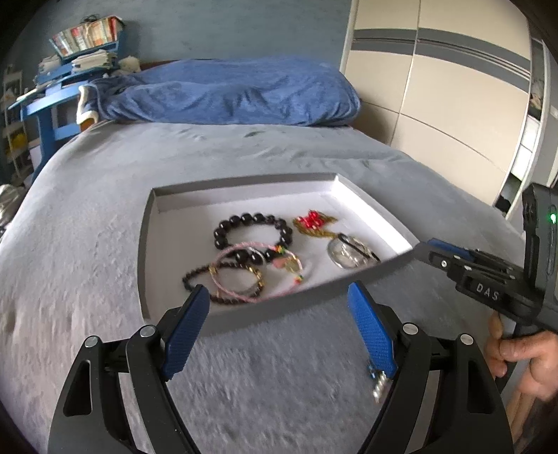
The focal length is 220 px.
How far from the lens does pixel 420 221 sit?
346 mm

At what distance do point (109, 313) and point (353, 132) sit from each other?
1116 millimetres

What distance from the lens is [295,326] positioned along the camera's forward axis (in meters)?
0.166

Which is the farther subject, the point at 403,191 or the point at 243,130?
the point at 243,130

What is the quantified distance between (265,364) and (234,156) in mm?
427

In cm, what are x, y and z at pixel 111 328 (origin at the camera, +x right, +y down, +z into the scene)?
(-14.1, 8.4, 12.8)

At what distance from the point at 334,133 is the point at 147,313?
0.949m

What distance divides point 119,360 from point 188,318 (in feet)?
0.121

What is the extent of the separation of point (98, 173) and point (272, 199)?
38.2 centimetres

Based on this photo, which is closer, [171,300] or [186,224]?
[171,300]

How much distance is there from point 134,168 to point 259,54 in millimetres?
1610

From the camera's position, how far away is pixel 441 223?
0.355 m

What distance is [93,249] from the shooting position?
0.188 m

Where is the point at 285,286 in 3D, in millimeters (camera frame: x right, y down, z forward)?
(6, 55, 198)

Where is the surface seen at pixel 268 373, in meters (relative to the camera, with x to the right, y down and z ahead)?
(-0.008, 0.104, 0.130)

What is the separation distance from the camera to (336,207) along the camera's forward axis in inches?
12.90

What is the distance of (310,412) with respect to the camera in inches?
4.22

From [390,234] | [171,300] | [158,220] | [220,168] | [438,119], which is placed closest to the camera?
[171,300]

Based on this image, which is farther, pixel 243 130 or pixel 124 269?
pixel 243 130

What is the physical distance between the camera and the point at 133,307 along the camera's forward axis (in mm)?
151

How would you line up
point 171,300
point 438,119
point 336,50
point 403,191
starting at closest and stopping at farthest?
1. point 171,300
2. point 403,191
3. point 438,119
4. point 336,50

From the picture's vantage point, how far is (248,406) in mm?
108

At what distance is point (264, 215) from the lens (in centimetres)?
28.6
